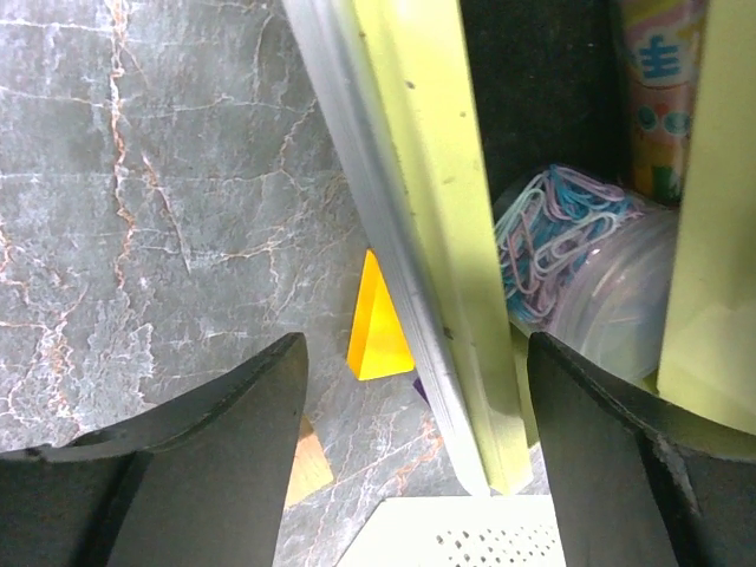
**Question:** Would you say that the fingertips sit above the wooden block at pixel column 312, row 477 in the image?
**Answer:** yes

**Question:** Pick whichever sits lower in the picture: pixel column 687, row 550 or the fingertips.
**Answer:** pixel column 687, row 550

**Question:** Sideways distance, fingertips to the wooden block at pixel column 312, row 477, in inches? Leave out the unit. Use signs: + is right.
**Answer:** -1.5

